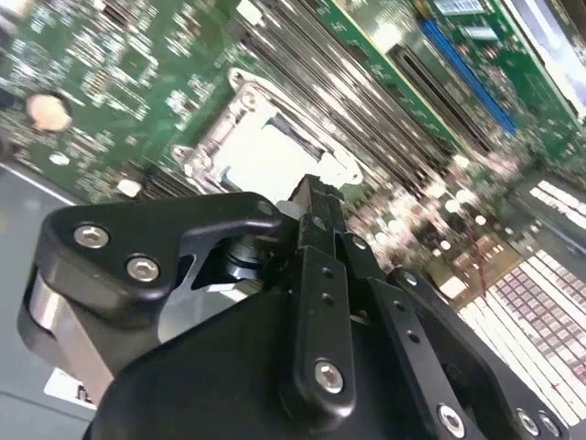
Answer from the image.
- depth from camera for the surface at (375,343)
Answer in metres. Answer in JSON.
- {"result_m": 0.085}
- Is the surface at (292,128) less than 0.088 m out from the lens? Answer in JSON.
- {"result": false}
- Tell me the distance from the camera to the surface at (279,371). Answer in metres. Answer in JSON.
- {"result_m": 0.066}
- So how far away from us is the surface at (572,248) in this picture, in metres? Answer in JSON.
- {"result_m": 0.212}
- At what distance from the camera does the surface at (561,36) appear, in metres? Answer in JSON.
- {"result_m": 0.137}
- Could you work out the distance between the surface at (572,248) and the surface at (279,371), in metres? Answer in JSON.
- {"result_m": 0.223}
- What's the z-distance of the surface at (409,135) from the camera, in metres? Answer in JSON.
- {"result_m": 0.222}
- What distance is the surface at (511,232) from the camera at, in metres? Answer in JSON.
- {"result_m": 0.253}
